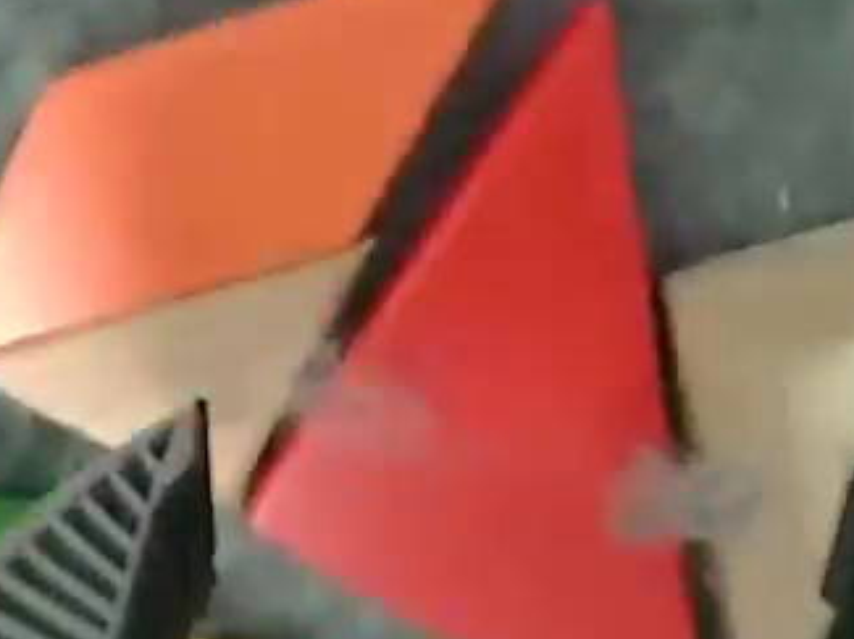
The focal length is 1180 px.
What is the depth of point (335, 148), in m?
0.121
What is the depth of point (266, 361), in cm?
12.9
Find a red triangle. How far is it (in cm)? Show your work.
Pixel: (461, 511)
Edge pixels: (296, 437), (660, 388)
Span in the image = √((660 - 296)² + (437 - 388)²) = 367 px
Real span ≈ 4.1 cm
Depth = focal length · real span / span in the image = 1180 · 4.1 / 367 = 13.2 cm
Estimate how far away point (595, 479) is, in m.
0.134
